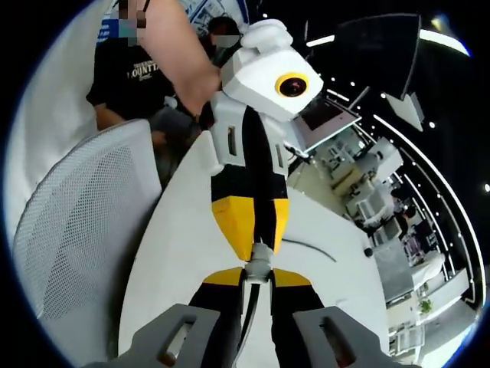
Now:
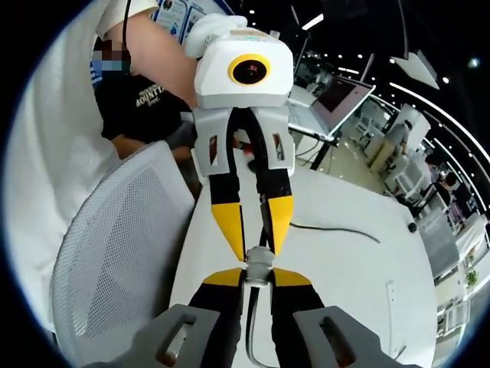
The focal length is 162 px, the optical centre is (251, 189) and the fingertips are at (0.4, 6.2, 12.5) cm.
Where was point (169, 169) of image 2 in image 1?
[145, 152]
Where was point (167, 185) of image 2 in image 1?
[139, 167]
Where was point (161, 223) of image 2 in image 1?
[126, 207]
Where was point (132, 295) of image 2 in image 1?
[87, 280]
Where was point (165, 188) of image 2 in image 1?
[137, 171]
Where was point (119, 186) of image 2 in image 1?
[91, 158]
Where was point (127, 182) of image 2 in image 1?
[100, 156]
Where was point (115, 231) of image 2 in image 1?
[79, 207]
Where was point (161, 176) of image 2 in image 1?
[136, 157]
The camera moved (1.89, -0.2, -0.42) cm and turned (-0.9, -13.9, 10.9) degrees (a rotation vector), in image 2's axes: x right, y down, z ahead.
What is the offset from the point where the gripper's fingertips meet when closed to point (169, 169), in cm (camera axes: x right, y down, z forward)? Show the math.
In image 1: (145, 152)
Lens distortion: too large to triangulate
Estimated depth ≈ 27.4 cm
Right of the camera ≈ -15.3 cm
Down from the camera ≈ -3.7 cm
Offset = (right, down, depth) - fingertips = (-15.3, -3.7, 27.4) - (0.4, 6.2, 12.5) = (-15.7, -9.9, 14.9) cm
Between the fingers? no
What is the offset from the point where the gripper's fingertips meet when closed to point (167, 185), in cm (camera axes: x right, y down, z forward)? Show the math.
In image 1: (139, 167)
Lens distortion: too large to triangulate
Estimated depth ≈ 27.7 cm
Right of the camera ≈ -15.9 cm
Down from the camera ≈ -0.9 cm
Offset = (right, down, depth) - fingertips = (-15.9, -0.9, 27.7) - (0.4, 6.2, 12.5) = (-16.3, -7.1, 15.2) cm
Between the fingers? no
